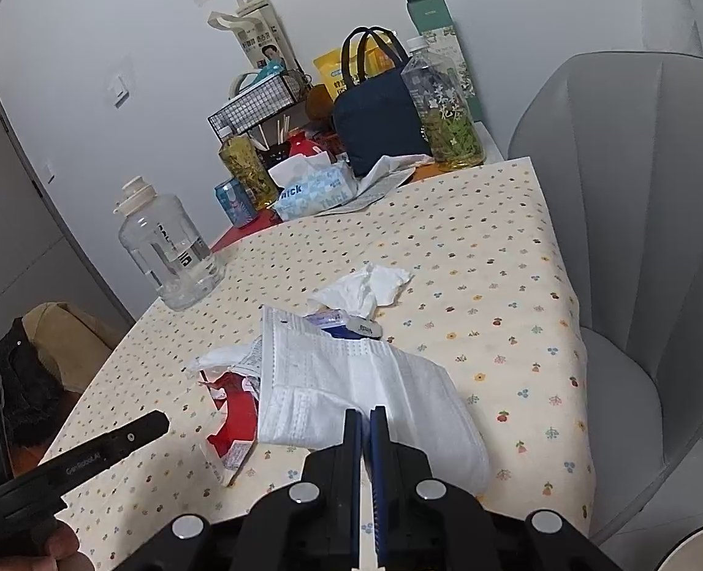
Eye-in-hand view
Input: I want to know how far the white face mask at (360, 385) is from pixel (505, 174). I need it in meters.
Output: 0.451 meters
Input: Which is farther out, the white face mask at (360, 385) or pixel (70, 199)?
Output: pixel (70, 199)
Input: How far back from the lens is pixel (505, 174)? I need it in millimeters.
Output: 487 millimeters
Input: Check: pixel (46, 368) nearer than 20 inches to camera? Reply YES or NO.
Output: NO
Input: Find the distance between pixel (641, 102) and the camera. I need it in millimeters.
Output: 352 millimeters
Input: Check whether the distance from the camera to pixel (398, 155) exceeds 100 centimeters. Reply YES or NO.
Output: NO
